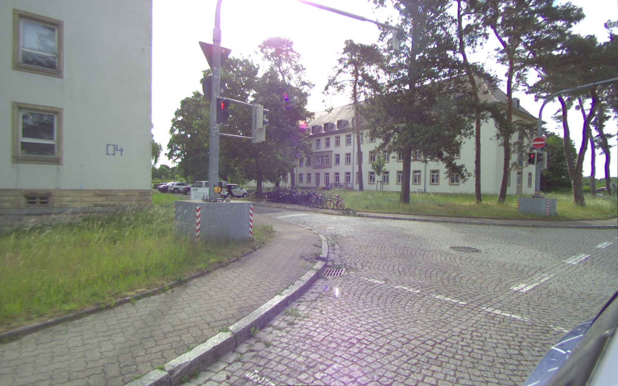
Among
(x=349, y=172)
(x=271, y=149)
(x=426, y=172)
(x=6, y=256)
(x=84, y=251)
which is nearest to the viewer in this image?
(x=6, y=256)

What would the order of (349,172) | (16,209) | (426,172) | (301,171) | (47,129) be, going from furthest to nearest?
(301,171), (349,172), (426,172), (47,129), (16,209)

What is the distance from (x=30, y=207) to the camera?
12.8 m

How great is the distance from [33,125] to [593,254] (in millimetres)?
21333

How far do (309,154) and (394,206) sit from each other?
5069 centimetres

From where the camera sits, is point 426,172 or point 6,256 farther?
point 426,172

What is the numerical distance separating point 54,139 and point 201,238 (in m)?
11.1

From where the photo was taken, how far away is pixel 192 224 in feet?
22.0

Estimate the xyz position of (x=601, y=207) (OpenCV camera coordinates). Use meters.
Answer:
(18.08, 1.05, 19.46)

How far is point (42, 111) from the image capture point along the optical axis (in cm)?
1294

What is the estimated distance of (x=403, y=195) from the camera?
22.9 metres

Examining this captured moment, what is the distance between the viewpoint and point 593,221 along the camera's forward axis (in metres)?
15.5

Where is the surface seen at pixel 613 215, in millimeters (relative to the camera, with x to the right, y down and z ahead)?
(17354, 1422, 17992)

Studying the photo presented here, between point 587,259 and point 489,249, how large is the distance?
1817mm

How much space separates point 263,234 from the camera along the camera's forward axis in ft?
28.5

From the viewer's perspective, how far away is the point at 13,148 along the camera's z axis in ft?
40.3

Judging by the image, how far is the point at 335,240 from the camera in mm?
8978

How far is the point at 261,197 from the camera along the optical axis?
98.9ft

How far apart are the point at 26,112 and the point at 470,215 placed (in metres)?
20.8

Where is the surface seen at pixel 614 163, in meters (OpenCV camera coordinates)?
(39.69, -3.12, 40.93)

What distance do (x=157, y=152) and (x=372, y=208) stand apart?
24.4 metres

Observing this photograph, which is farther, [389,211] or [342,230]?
[389,211]
